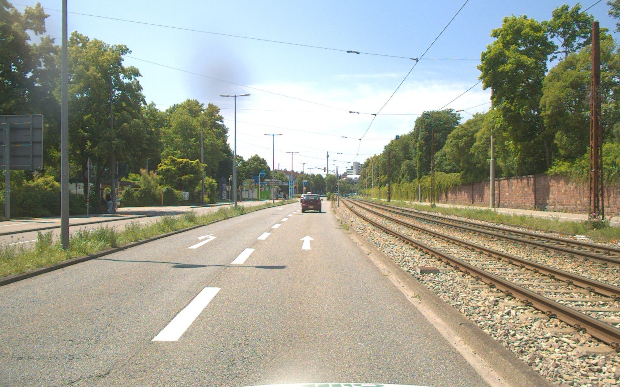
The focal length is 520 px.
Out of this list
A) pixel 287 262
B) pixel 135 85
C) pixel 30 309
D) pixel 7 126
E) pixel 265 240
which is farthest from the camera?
pixel 135 85

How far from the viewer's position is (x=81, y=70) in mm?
41940

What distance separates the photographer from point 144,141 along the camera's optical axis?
145 feet

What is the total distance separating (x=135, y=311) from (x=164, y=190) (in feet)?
220

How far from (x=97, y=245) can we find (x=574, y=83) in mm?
26094

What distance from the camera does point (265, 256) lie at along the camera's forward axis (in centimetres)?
1250

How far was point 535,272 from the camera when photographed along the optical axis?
9.79 metres

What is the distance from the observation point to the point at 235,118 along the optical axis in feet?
132

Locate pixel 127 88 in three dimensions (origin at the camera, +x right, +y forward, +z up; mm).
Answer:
(-16740, 46546, 8712)

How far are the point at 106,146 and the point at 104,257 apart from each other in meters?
32.8

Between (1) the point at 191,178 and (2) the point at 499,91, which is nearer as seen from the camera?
(2) the point at 499,91

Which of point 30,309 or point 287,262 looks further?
point 287,262

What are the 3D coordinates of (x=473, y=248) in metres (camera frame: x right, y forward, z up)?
(4.15, 13.67, -1.46)

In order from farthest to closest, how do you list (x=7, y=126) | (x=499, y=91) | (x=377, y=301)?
(x=499, y=91)
(x=7, y=126)
(x=377, y=301)

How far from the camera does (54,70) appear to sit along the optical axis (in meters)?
39.2

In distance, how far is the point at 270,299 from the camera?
731 cm

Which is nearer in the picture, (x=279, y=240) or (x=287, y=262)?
(x=287, y=262)

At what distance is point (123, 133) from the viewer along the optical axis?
42.8 meters

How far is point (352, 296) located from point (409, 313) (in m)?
1.27

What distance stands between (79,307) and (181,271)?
10.9ft

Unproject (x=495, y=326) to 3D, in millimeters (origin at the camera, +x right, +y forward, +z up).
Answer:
(1903, 5501, -1367)

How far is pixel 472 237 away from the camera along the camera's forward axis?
56.1 ft

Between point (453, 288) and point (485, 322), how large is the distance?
2.13 metres
